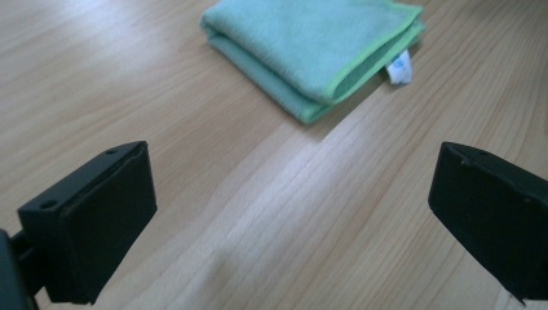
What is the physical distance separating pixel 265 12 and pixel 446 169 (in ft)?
0.54

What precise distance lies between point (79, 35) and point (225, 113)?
0.15m

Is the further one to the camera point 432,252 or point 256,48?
point 256,48

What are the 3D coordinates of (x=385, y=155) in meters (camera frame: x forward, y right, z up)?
(0.169, 0.069, -0.001)

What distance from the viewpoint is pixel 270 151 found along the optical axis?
0.17 metres

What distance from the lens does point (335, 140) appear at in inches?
6.89

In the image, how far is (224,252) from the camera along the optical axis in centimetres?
14.2

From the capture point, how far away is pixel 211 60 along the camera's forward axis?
21.1 cm

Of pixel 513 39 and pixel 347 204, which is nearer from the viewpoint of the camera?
pixel 347 204

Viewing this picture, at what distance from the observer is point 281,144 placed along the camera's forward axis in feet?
0.57

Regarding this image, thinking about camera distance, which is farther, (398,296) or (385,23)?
(385,23)

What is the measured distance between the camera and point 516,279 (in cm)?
6.1

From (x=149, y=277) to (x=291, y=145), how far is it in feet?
0.34

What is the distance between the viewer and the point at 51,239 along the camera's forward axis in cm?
5.4

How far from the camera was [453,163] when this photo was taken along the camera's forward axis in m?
0.08

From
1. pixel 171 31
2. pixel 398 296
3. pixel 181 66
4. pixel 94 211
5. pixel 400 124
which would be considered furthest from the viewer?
pixel 171 31

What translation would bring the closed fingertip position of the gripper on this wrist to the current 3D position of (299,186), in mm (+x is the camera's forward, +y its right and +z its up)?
(47, 4, -12)

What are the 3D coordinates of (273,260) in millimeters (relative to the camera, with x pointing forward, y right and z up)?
(140, 0, -53)

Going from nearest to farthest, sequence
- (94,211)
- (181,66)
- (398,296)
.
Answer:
(94,211), (398,296), (181,66)

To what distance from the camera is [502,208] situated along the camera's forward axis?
0.06m

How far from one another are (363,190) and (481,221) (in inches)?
3.54

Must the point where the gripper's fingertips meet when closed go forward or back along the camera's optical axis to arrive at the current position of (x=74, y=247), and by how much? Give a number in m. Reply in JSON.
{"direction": "back", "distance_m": 0.057}

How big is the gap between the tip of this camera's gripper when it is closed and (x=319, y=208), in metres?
0.05

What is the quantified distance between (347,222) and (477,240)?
0.08 metres

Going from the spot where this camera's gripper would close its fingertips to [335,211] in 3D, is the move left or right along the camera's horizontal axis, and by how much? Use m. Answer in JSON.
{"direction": "right", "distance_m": 0.023}

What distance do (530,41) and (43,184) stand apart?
1.171ft

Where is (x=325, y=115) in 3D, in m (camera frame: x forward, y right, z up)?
(0.184, 0.034, 0.026)
